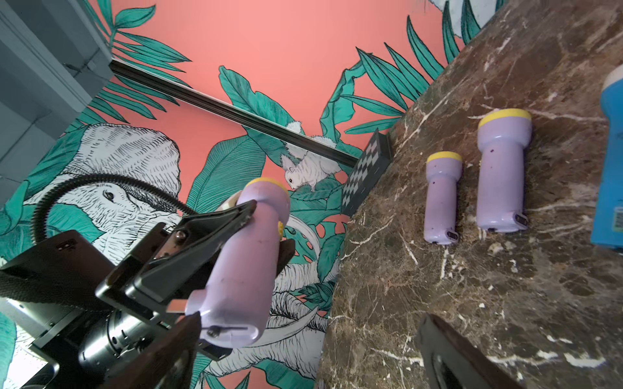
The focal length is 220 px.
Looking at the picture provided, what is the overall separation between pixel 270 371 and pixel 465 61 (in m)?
0.823

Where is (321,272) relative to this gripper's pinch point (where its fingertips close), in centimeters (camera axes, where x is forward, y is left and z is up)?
(62.7, -4.2, -17.4)

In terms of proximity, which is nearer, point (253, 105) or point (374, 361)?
point (374, 361)

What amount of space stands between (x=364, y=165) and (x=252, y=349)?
0.588 m

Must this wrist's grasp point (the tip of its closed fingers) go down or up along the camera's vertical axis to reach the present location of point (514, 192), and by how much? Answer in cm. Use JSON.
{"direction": "up", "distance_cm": 5.8}

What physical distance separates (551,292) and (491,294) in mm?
51

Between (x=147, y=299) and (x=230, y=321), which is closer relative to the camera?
(x=230, y=321)

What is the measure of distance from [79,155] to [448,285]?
99.1cm

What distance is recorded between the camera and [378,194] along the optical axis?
0.578 m

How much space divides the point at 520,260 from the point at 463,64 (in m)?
0.353

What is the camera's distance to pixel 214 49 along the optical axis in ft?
2.045

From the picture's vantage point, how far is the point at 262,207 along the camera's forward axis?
0.518ft

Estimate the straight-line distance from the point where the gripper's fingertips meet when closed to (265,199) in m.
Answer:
0.091

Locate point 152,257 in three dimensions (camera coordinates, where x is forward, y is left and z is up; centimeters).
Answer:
(14.9, 10.7, -3.7)

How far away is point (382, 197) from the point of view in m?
0.547

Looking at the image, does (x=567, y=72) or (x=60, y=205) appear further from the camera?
(x=60, y=205)

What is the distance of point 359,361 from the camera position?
416mm

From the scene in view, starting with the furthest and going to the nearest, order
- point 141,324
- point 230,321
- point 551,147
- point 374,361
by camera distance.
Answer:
1. point 374,361
2. point 551,147
3. point 141,324
4. point 230,321

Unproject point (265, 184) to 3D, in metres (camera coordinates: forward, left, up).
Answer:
(0.172, 0.034, 0.011)

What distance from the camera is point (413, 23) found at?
0.436 meters

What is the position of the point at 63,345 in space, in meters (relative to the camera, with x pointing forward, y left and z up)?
(0.184, 0.208, -0.114)

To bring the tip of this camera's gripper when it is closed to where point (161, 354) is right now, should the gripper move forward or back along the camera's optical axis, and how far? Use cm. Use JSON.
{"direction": "back", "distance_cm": 2.3}

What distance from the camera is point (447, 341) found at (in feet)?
0.242

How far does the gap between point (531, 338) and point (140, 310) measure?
1.016ft

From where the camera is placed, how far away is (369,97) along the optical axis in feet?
1.998

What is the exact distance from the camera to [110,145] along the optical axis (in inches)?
27.44

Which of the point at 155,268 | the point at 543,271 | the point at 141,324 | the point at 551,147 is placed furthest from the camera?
the point at 551,147
